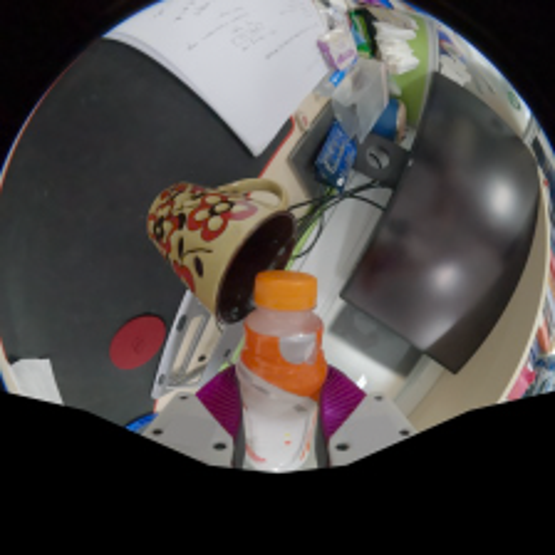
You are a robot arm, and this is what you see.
<question>Check whether the camera can see a black monitor screen.</question>
<answer>yes</answer>
<question>Find an orange cap. Give the pixel, then the depth in centimeters.</question>
<answer>(286, 293), 10 cm</answer>
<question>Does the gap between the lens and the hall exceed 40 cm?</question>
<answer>I'd need a view that shows the hall, and this one doesn't.</answer>
<question>Point to a round red disc, then give the depth in centimeters.</question>
<answer>(139, 343), 21 cm</answer>
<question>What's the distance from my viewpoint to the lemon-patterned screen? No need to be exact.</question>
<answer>There isn't a lemon-patterned screen in this view.</answer>
